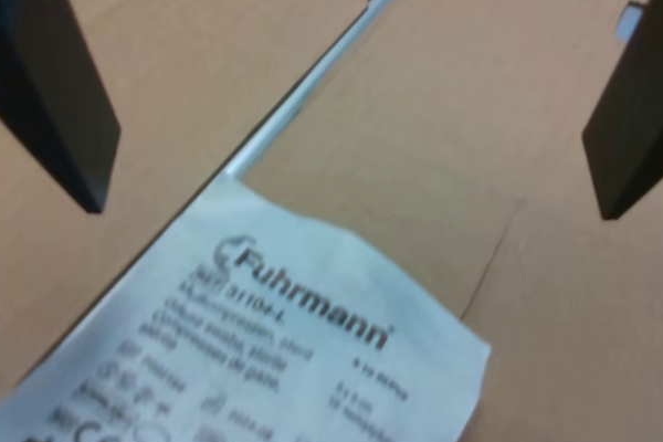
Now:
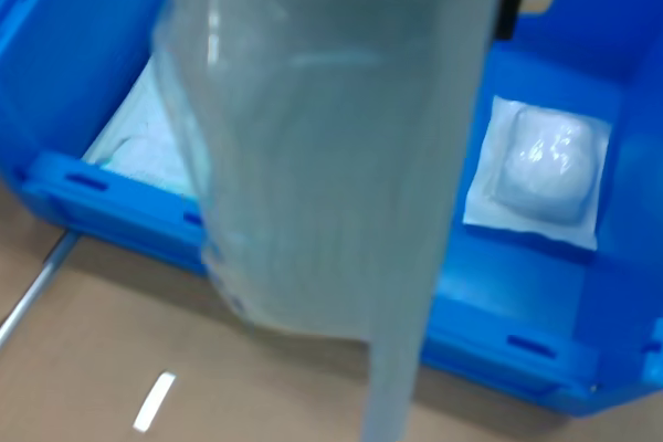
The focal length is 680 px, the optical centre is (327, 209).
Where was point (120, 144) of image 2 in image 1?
out of view
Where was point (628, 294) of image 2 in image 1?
out of view
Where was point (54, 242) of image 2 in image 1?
out of view
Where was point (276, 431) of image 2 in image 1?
out of view
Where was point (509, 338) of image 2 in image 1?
out of view
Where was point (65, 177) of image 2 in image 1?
out of view
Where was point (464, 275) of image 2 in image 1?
out of view
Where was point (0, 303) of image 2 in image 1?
out of view
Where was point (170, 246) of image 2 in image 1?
out of view
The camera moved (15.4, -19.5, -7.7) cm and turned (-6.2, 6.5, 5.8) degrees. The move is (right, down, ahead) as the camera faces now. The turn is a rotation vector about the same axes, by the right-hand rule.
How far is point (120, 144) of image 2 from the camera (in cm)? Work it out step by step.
Same point in image 1: out of view, so can't triangulate
Depth by eye ≈ 37.0 cm
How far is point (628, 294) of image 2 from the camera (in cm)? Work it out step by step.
Same point in image 1: out of view, so can't triangulate
Depth by eye ≈ 29.9 cm
